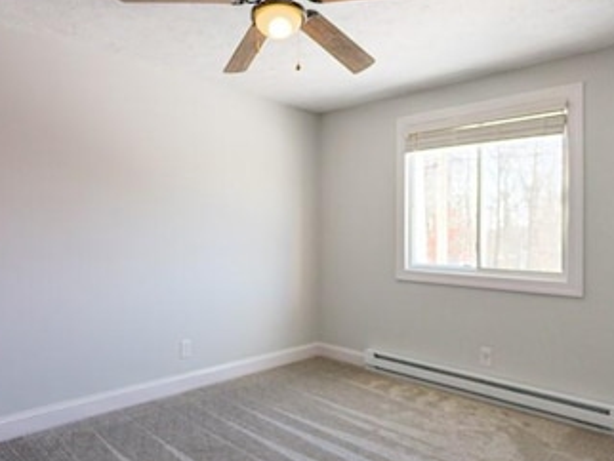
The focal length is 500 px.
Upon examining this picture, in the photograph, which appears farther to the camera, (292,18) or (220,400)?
(220,400)

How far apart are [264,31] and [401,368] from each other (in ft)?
9.91

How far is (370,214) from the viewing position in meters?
4.50

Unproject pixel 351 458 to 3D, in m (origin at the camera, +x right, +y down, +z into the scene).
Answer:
(0.22, 1.20, 2.74)

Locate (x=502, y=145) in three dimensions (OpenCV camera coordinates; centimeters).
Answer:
(142, -64, 378)

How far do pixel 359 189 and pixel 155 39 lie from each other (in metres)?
2.26

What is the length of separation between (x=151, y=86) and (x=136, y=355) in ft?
6.22

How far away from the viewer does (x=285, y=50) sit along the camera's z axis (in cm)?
319

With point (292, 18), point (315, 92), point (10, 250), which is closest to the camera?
point (292, 18)

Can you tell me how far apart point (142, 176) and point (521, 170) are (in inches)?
107

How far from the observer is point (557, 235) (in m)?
3.50

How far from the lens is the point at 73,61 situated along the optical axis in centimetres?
306

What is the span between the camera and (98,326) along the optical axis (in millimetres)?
3260

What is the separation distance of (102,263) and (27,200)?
24.6 inches

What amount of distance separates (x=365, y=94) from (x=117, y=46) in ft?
6.66

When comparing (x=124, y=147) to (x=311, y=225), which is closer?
(x=124, y=147)

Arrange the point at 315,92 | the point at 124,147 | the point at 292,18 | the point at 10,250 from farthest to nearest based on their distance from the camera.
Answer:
the point at 315,92, the point at 124,147, the point at 10,250, the point at 292,18

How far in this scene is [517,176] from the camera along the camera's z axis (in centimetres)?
371

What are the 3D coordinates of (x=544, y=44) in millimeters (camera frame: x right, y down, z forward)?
(1465, -1168, 3181)

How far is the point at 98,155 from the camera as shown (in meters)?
3.22

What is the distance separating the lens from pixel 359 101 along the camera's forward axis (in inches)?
176

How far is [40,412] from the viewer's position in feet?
9.76

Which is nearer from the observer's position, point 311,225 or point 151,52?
point 151,52
